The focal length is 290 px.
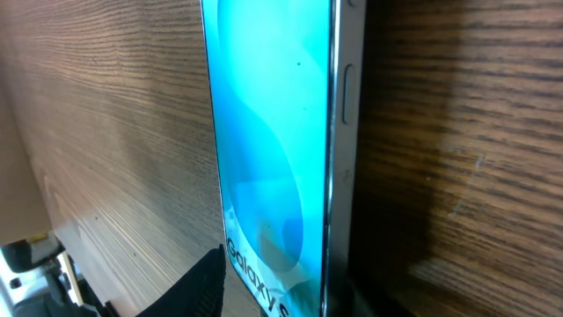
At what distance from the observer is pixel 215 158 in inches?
5.23

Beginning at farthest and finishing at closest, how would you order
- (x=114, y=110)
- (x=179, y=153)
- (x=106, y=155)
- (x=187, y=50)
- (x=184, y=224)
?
(x=106, y=155)
(x=114, y=110)
(x=184, y=224)
(x=179, y=153)
(x=187, y=50)

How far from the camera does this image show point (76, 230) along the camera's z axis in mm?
469

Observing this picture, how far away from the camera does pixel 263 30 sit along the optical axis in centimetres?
7.2

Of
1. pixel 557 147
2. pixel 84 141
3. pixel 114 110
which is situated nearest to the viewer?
pixel 557 147

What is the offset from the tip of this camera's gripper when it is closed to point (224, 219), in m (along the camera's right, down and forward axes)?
(-0.022, -0.009, 0.023)

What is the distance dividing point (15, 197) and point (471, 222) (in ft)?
2.888

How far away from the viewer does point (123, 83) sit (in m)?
0.179

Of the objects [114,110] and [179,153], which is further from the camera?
[114,110]

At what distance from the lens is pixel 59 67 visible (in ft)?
0.874

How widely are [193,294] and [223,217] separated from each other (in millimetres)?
56

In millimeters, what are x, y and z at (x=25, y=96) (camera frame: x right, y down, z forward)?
(-392, -94, 437)

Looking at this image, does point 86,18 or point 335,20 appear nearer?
point 335,20

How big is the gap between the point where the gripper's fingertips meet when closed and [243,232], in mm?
18

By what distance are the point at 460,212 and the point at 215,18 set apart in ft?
0.285

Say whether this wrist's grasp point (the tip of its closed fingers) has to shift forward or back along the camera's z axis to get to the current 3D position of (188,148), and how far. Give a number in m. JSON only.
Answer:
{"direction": "forward", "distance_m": 0.052}

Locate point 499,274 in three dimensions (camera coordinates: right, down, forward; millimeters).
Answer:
(52, 27, 66)

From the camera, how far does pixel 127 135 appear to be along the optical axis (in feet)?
0.653

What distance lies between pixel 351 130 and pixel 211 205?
0.101 m

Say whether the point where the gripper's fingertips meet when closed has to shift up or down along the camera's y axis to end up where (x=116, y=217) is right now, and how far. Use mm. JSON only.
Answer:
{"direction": "down", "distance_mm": 23}

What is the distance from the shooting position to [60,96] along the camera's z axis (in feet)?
0.964

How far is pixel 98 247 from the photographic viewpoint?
0.385 m

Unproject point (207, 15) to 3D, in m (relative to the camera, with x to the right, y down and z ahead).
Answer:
(-0.023, -0.045, 0.091)

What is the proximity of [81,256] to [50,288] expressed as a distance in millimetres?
2067

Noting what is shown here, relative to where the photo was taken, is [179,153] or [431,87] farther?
[179,153]

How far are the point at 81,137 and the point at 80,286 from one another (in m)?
2.191

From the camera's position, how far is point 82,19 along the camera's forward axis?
19.6 cm
